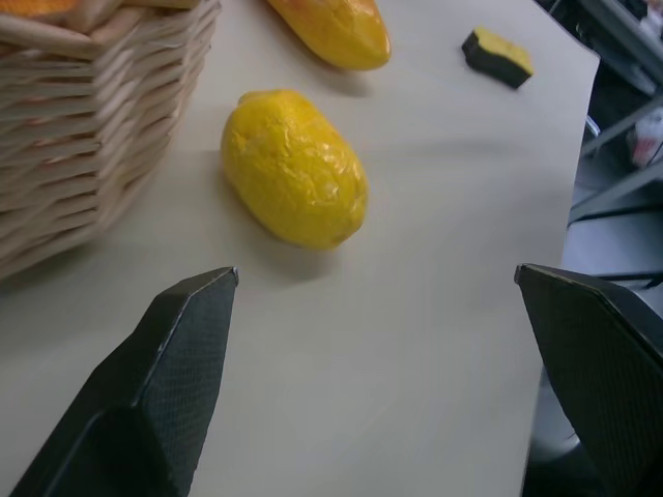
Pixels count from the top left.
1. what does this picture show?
a gripper's two dark fingers over a pale table with a yellow lemon-like fruit, another yellow item, a small sponge-like block and a wicker basket.
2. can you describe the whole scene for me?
a pale tabletop is seen from a gripper, with its two dark fingers open at the bottom left and right. a bumpy yellow fruit that looks like a lemon sits near the middle, with a wicker basket to its left and another smooth yellow item at the top. a small yellow and black block lies near the table's edge, and past the edge it's dark and cluttered.
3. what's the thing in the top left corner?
it's a light-colored woven wicker basket with something orange in it.
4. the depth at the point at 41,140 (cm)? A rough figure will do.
10 cm
